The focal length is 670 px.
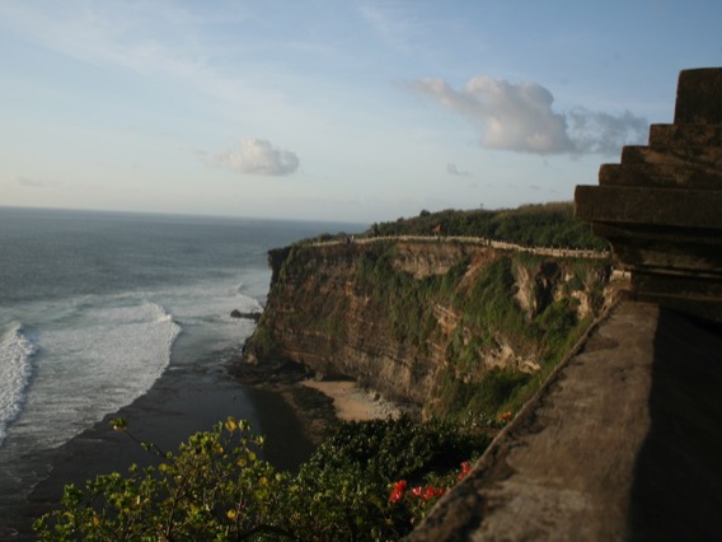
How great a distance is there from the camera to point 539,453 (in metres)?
2.17

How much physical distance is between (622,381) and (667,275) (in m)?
1.59

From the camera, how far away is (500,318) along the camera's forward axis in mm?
36636

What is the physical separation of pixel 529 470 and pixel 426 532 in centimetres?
45

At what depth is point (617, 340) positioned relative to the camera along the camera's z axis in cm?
342

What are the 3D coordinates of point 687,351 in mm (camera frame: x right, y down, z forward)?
(1620, 401, 3355)

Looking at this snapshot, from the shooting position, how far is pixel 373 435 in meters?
22.0

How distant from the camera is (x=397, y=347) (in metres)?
43.9

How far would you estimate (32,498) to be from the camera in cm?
2590

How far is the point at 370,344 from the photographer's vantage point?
46.2 metres

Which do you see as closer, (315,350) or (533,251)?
(533,251)

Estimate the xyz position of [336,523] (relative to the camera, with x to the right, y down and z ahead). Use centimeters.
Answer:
(-28, 283, 753)

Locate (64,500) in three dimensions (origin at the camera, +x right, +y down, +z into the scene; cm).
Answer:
(-312, 241, 704)

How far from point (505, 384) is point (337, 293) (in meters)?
19.7

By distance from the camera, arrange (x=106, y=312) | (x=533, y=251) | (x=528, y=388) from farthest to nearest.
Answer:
(x=106, y=312), (x=533, y=251), (x=528, y=388)

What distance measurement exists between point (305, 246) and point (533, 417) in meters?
52.3

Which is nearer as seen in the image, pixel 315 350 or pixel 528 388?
pixel 528 388

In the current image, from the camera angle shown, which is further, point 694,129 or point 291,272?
point 291,272

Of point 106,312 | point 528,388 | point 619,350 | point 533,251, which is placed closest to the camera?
point 619,350

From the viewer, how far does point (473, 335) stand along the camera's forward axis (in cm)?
3791

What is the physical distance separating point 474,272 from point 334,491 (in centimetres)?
3370

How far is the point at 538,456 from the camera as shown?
216cm

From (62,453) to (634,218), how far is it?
31.3 meters
